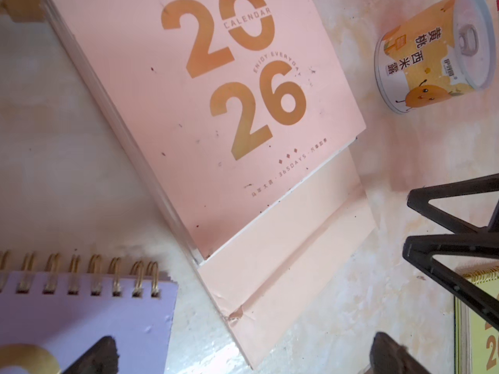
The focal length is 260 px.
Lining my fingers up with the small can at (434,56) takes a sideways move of 15.0cm right.
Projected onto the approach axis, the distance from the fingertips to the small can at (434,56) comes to 16.3cm.
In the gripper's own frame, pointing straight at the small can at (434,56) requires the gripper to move up.
